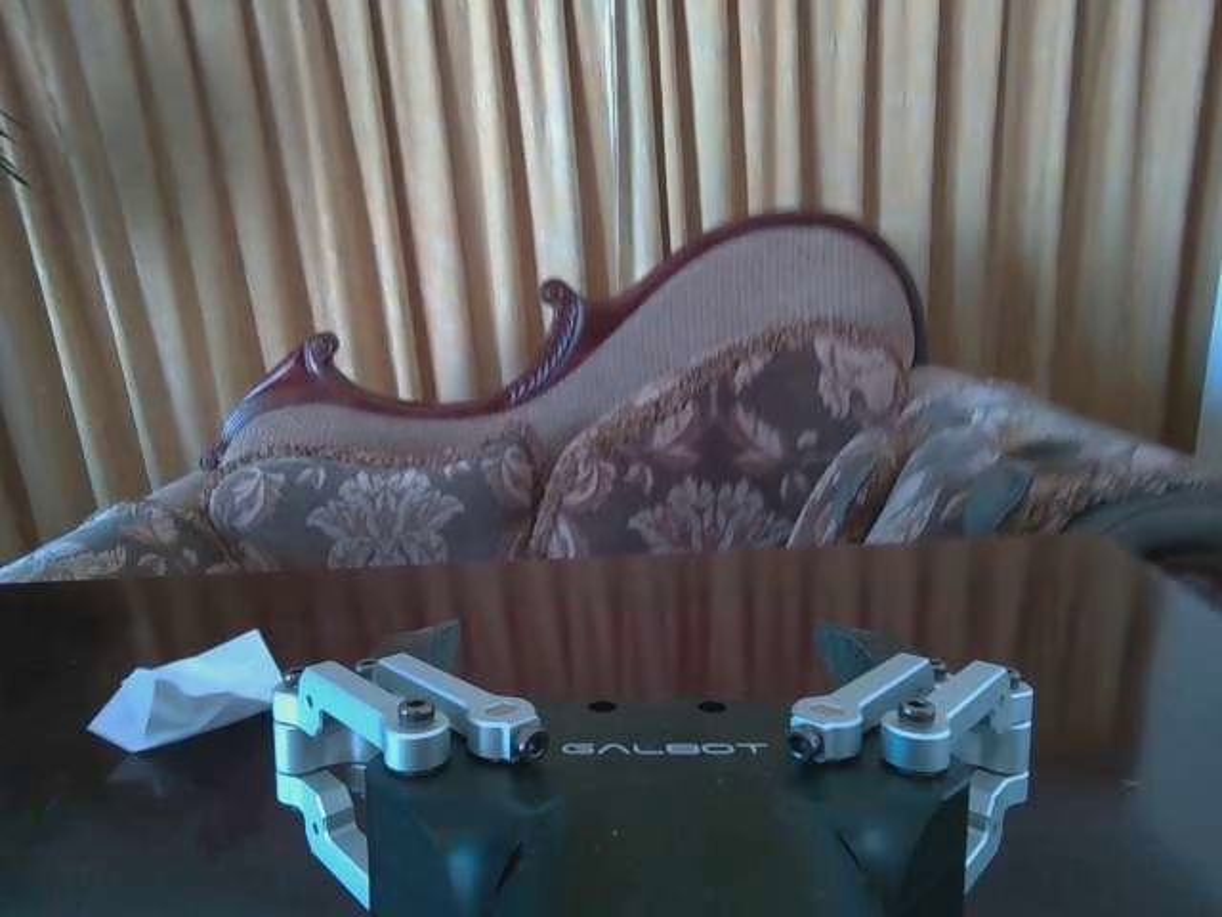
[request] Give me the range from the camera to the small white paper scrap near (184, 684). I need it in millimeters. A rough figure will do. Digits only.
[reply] 382
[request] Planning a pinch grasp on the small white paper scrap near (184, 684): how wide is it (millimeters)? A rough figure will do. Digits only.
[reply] 39
